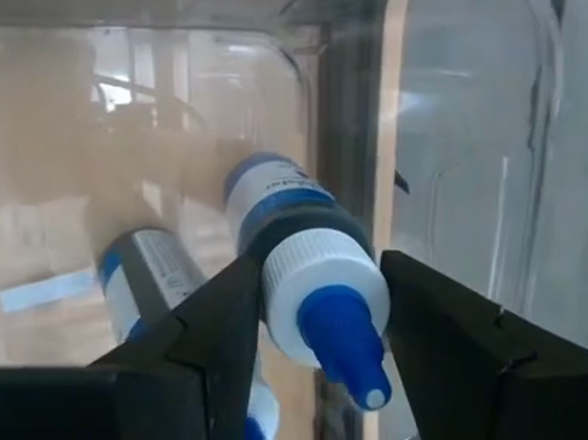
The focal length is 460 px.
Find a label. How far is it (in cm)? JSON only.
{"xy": [274, 176], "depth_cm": 13.7}
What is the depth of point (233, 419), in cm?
7.6
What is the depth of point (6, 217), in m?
0.161
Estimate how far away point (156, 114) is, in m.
0.175
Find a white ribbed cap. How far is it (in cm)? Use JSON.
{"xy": [318, 260], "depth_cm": 9.1}
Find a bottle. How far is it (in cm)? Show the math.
Pixel: (297, 233)
Opposite edges: (266, 300), (372, 259)
Size in the image = √((372 − 266)² + (300 − 259)²) = 114 px
Real size ≈ 2.3 cm
Distance = focal length × real size / size in the image = 460 × 2.3 / 114 = 9.3 cm
